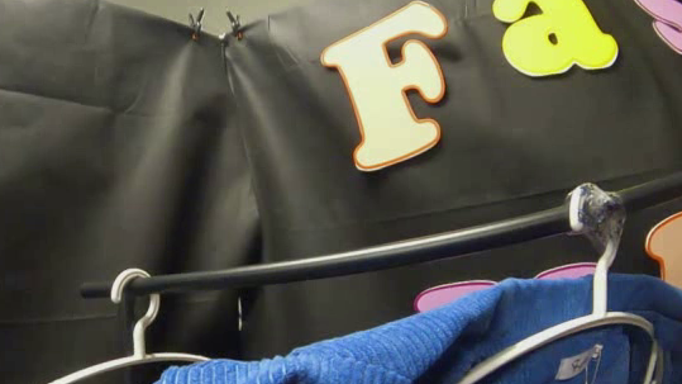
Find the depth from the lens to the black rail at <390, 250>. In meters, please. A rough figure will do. 0.26 m
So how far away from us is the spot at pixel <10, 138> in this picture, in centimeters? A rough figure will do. 41 cm
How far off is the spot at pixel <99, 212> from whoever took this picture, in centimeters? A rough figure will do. 51 cm
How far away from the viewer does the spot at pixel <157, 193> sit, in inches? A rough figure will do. 24 in
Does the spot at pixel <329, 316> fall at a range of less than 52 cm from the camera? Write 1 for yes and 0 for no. 0
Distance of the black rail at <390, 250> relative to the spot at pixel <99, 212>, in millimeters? 452 mm
